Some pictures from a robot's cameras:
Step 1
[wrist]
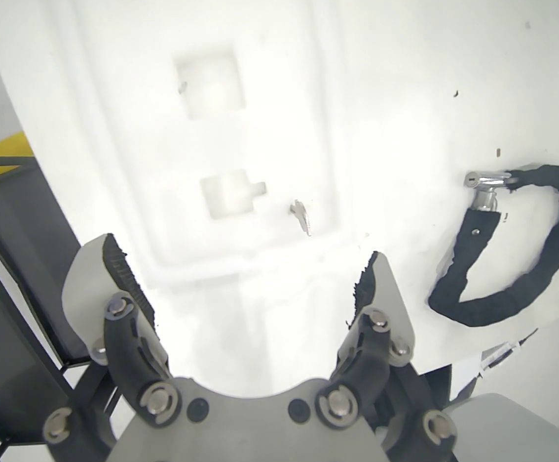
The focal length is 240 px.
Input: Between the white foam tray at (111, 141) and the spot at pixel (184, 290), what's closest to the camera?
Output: the white foam tray at (111, 141)
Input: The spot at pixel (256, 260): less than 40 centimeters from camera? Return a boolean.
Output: true
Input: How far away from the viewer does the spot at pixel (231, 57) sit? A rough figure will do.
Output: 20 centimeters
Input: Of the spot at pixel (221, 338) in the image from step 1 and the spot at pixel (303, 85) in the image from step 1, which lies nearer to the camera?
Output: the spot at pixel (303, 85) in the image from step 1
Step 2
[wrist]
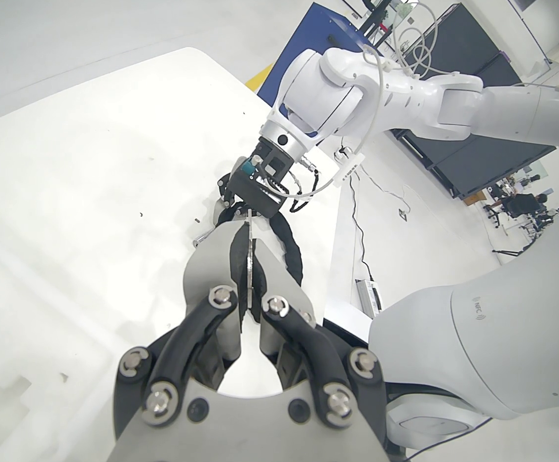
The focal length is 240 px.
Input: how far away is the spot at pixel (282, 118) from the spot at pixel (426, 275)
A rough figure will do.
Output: 252 centimeters
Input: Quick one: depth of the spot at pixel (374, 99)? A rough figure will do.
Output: 33 centimeters
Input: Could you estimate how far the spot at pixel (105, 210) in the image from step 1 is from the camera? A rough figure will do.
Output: 22 centimeters
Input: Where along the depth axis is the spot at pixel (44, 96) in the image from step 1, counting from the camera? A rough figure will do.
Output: 18 centimeters
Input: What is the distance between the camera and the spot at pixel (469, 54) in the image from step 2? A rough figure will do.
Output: 291 centimeters
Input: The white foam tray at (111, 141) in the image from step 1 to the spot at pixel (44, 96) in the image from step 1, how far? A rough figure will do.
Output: 7 centimeters
